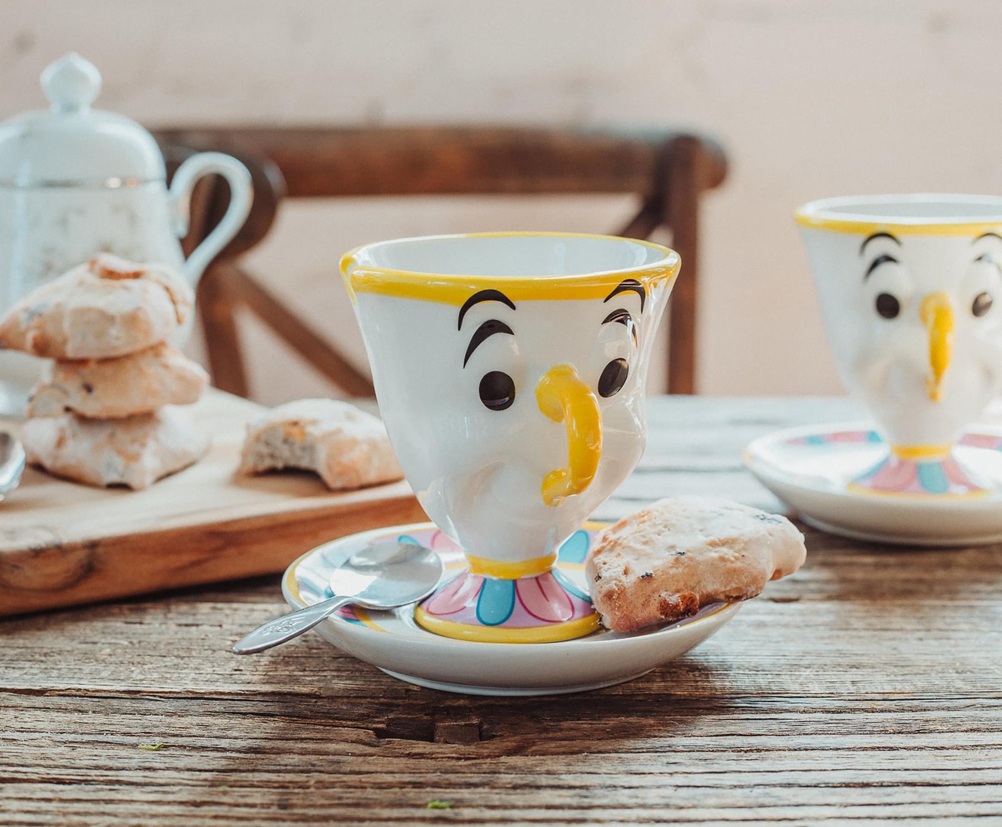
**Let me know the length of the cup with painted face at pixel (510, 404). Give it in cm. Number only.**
12.0

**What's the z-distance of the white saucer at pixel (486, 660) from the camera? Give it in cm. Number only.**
47.8

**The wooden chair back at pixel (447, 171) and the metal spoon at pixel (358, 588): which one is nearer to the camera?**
metal spoon

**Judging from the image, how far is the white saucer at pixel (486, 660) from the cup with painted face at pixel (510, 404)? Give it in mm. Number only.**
73

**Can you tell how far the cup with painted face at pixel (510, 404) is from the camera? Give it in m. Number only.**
0.488

